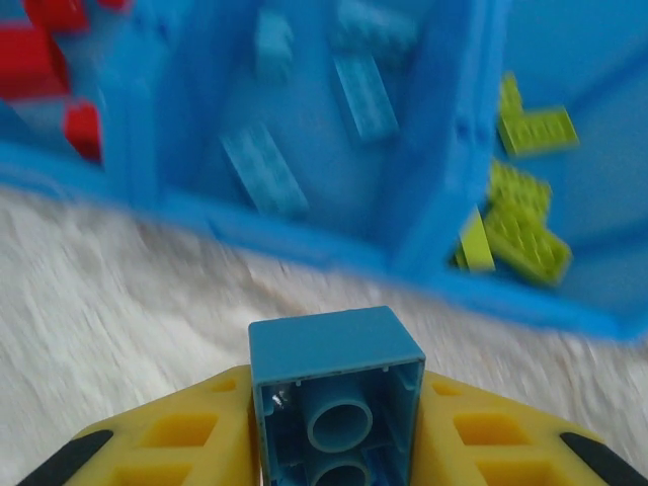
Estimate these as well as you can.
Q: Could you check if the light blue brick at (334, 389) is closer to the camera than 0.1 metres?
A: yes
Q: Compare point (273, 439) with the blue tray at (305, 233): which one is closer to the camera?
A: point (273, 439)
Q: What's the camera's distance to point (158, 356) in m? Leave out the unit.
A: 0.241
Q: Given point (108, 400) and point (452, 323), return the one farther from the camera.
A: point (452, 323)
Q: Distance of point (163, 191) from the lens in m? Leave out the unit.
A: 0.208
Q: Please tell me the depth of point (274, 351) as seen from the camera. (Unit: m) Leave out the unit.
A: 0.077
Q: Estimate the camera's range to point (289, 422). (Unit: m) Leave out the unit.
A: 0.080
